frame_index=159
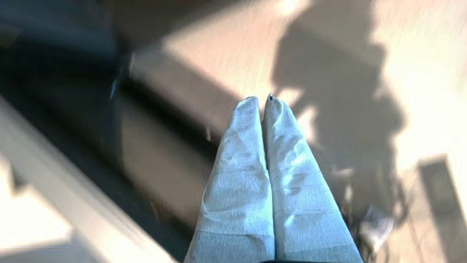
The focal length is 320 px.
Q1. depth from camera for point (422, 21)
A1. 36.8 cm.

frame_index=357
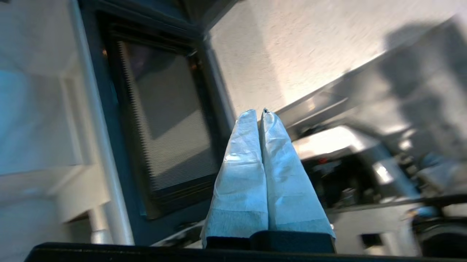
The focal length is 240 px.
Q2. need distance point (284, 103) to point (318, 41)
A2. 12.4 cm.

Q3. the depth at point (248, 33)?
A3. 48.8 cm.

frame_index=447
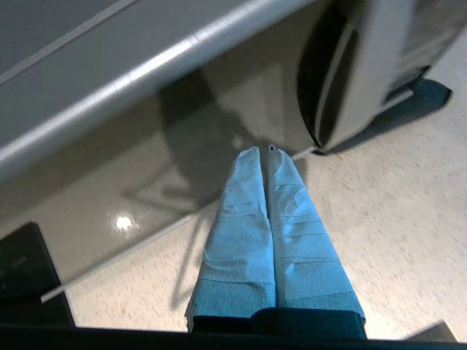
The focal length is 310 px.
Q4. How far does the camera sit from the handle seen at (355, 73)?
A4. 16.2 cm.

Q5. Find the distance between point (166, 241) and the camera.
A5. 38.7 cm.

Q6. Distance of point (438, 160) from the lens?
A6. 36.0 cm.

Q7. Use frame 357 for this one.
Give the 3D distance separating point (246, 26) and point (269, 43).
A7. 6.9 cm.

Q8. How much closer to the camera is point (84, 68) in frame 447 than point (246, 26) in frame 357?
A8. 38.3 cm.

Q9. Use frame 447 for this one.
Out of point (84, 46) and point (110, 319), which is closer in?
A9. Point (84, 46).

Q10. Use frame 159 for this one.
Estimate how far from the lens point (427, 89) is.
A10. 37.3 cm.

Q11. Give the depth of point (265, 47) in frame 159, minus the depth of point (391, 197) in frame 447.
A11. 7.0 cm.

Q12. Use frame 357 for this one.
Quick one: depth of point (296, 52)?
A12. 43.3 cm.

